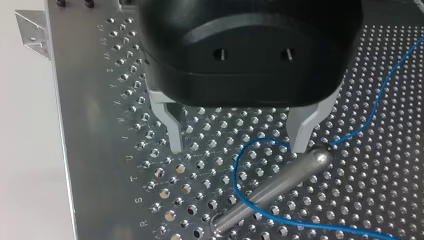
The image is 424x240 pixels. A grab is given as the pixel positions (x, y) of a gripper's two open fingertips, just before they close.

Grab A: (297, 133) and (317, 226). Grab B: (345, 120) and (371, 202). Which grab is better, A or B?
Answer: A

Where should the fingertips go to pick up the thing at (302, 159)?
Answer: [[291, 147], [301, 205]]

